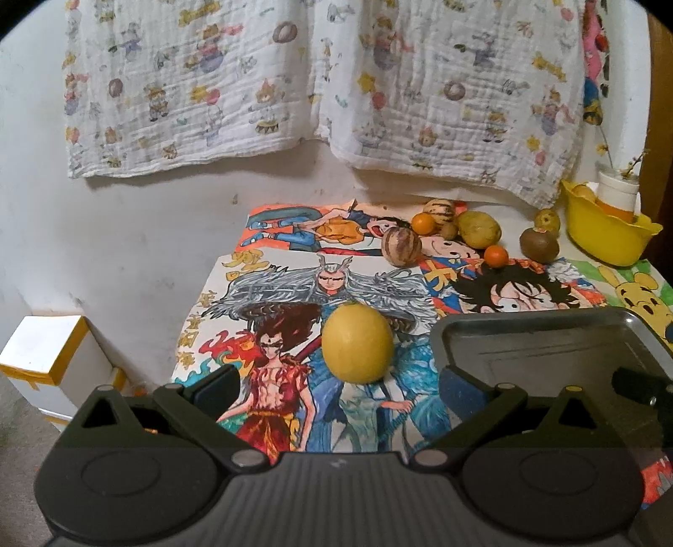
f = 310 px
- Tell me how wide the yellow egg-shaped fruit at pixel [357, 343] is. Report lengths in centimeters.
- Roughly 5.7 cm.
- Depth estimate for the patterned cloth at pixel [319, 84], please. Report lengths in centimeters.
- I'd say 37.7 cm.
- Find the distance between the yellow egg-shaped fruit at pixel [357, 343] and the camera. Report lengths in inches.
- Roughly 8.6 in from the viewpoint.
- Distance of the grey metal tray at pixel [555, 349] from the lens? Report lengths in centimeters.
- It's about 25.7 cm away.
